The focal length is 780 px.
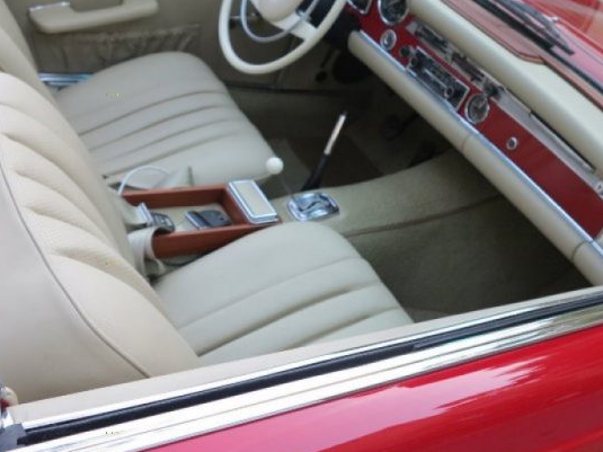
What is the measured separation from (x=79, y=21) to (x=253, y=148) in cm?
72

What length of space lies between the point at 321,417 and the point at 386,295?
843 millimetres

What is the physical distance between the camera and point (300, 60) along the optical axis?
2779 millimetres

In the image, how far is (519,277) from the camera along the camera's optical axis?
2.31m

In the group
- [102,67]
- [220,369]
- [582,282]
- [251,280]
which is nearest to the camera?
[220,369]

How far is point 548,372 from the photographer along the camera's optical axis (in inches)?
43.1

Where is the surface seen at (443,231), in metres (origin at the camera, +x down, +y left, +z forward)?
(0.02, -0.42, 2.27)

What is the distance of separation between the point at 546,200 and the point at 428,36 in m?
0.64

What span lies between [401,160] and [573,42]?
2.88 feet

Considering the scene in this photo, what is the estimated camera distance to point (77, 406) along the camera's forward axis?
828mm

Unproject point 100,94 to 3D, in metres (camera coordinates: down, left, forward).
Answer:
(-0.40, 0.61, 2.40)

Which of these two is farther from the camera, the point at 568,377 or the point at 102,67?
the point at 102,67

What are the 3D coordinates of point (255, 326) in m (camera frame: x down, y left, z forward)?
(0.21, 0.10, 1.62)

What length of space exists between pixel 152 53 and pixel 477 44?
1.19 m

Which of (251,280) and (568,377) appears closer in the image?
(568,377)

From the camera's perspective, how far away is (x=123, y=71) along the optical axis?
2.46 m

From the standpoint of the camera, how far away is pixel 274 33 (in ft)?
9.24

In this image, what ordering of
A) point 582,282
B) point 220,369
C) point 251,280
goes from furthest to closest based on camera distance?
point 582,282 → point 251,280 → point 220,369

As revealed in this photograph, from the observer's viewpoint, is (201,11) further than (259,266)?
Yes

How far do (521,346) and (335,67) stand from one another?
6.14 feet

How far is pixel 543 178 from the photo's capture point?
6.17 feet

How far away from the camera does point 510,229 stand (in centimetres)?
233

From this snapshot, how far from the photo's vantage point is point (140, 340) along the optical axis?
941 millimetres
